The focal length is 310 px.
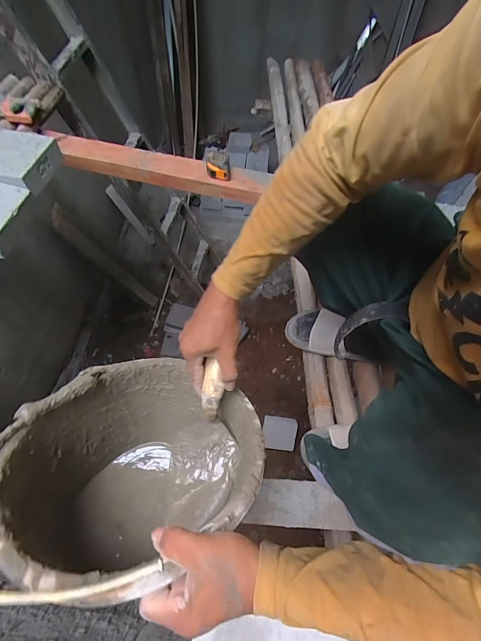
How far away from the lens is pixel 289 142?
3.383 feet

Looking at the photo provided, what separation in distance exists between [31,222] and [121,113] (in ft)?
2.53

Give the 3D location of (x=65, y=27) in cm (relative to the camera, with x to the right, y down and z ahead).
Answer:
(-74.5, -124.9, 134.3)

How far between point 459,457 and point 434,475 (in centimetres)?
2.3

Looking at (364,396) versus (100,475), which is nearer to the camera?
(100,475)

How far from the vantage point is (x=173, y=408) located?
499mm

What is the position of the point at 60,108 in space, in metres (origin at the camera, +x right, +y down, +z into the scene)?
(-0.714, -0.839, 1.246)

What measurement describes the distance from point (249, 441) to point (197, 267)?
2.02 m

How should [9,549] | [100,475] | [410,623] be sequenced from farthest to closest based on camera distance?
1. [100,475]
2. [9,549]
3. [410,623]

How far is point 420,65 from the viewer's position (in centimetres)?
22.5

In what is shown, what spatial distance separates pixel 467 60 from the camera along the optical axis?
0.19 meters

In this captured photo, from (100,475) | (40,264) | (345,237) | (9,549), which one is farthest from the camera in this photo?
(40,264)

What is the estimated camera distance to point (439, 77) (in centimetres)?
20.9

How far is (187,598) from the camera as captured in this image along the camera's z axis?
250 millimetres

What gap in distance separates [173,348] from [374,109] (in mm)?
2311

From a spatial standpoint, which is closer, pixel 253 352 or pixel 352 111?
pixel 352 111

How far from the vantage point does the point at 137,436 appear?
0.51 metres

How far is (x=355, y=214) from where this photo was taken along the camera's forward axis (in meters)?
0.39

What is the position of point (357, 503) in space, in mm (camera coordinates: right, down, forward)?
(97, 153, 263)

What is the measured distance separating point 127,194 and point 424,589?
70.86 inches

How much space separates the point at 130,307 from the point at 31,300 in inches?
27.80

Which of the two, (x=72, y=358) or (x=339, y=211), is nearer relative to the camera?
(x=339, y=211)

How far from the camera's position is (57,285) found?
79.58 inches
